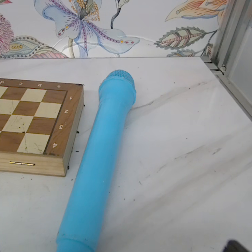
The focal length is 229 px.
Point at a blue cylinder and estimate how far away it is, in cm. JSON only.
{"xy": [97, 169], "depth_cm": 20.1}
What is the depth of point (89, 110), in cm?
31.2
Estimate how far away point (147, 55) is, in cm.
47.7
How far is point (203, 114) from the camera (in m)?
0.314
